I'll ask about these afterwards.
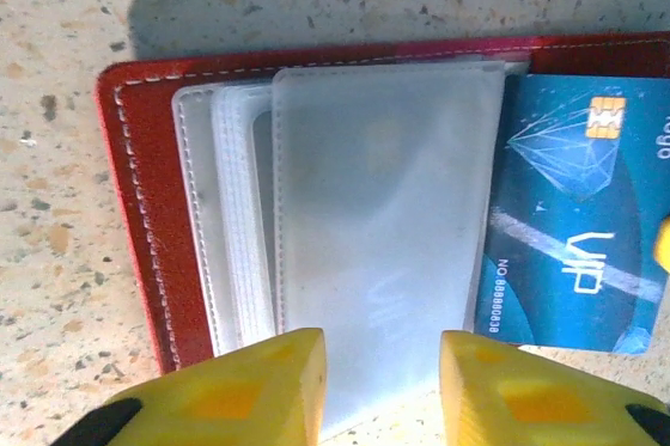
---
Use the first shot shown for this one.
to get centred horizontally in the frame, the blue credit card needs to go left.
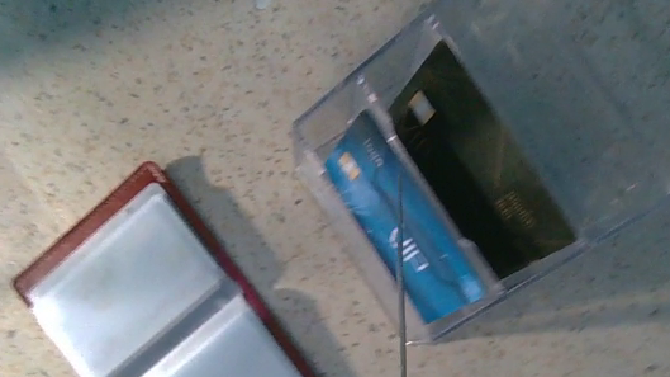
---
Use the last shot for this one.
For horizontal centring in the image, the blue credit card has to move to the left.
